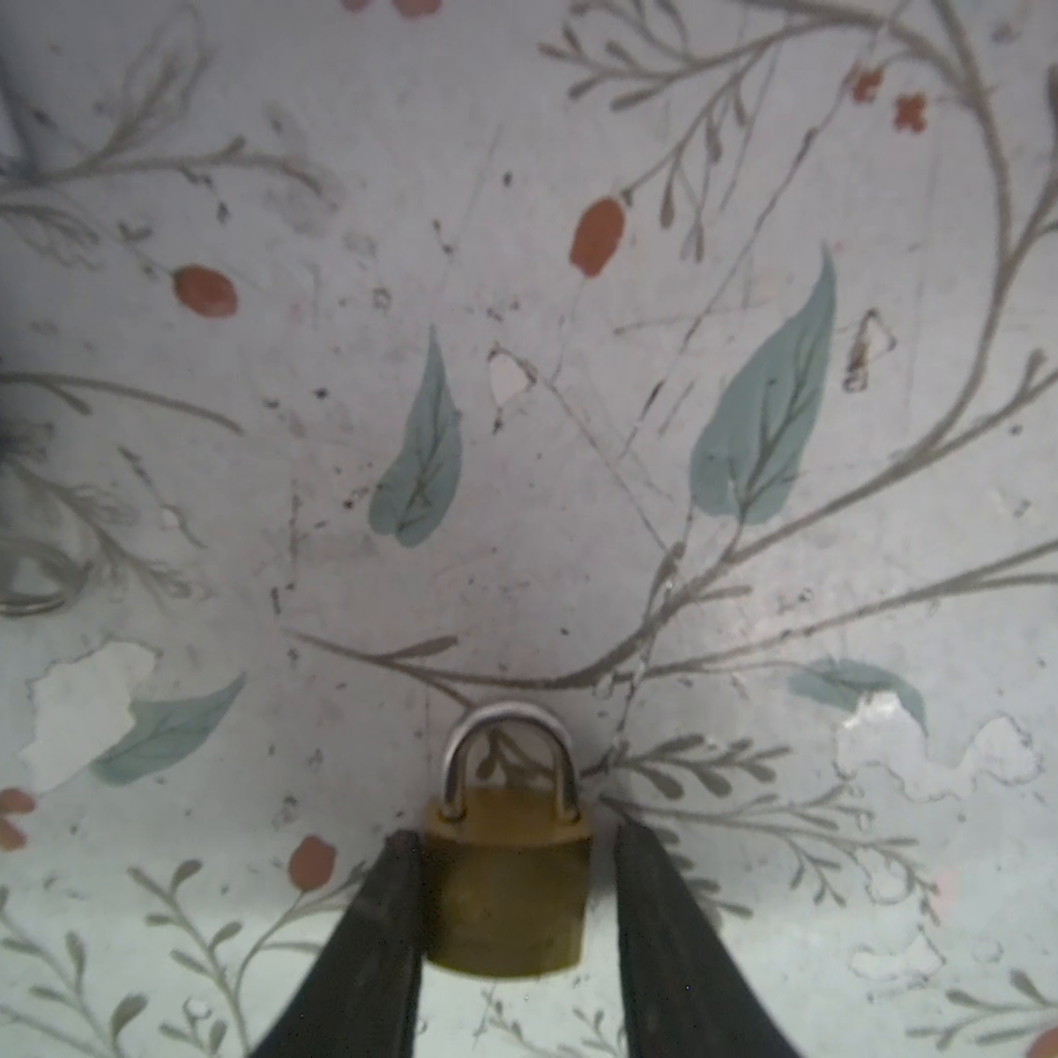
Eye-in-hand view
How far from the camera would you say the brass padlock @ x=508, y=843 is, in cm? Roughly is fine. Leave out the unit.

9

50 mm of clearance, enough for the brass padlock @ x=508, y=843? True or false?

True.

